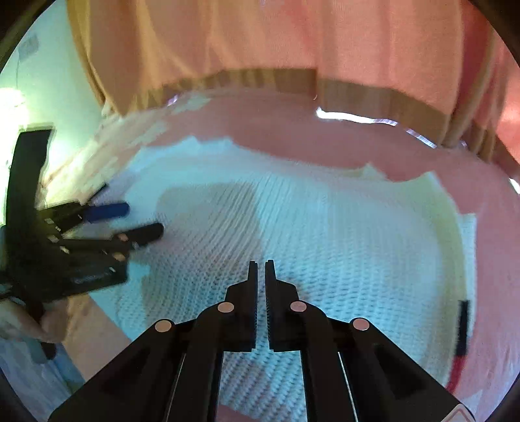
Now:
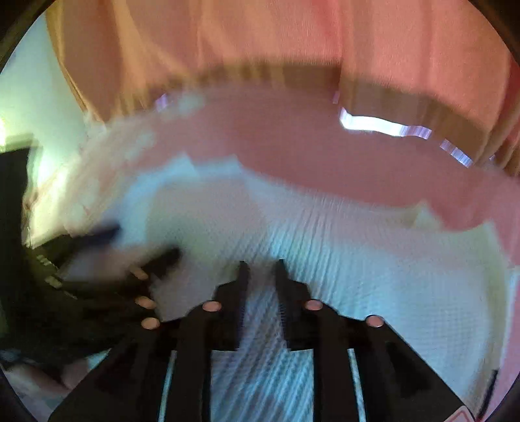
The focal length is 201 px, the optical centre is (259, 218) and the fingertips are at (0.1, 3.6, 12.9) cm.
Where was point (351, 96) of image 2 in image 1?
[323, 92]
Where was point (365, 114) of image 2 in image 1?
[337, 106]
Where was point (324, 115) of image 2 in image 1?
[304, 108]
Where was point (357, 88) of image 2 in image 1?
[327, 85]
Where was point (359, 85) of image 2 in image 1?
[329, 83]
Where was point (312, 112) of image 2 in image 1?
[294, 107]
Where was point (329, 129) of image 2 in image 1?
[305, 118]
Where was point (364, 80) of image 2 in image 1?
[333, 79]
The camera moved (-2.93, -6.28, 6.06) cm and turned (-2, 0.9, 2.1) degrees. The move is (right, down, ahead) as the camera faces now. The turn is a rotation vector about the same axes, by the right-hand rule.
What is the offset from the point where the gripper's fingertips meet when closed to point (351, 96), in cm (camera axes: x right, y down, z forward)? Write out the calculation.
Same point in image 1: (323, 92)
Lens distortion: too large to triangulate
Estimated depth ~ 22.2 cm
Right of the camera ~ 12.8 cm
Down from the camera ~ -17.1 cm
From the fingertips = (right, down, depth) - fingertips = (12.8, -17.1, 22.2) - (0.1, 3.6, 12.9) = (12.7, -20.7, 9.3) cm
Would closing now pinch that exact spot? no
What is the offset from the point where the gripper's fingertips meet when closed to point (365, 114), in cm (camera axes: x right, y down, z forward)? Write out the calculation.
Same point in image 1: (337, 106)
Lens distortion: too large to triangulate
Estimated depth ~ 23.3 cm
Right of the camera ~ 15.4 cm
Down from the camera ~ -15.1 cm
From the fingertips = (right, down, depth) - fingertips = (15.4, -15.1, 23.3) - (0.1, 3.6, 12.9) = (15.3, -18.7, 10.4) cm
Would closing now pinch that exact spot? no
